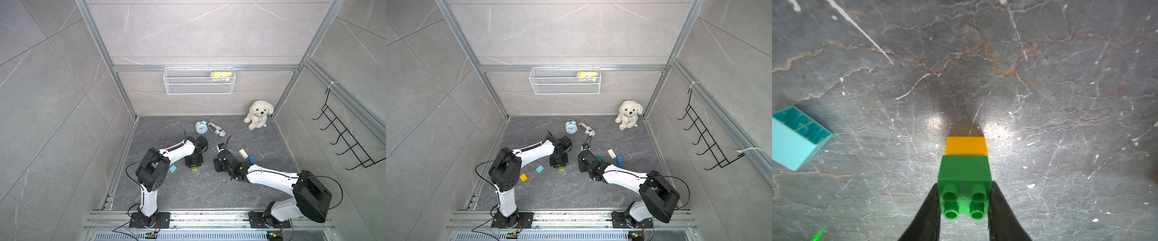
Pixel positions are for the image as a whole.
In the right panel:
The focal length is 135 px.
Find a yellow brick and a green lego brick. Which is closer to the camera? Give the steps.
Yellow brick: at (966, 145), depth ≈ 10.1 cm
Green lego brick: at (965, 173), depth ≈ 8.0 cm
Compare the depths: 8.0 < 10.1
Closer: green lego brick
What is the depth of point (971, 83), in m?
0.095
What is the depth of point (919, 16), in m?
0.079
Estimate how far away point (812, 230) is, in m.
0.174
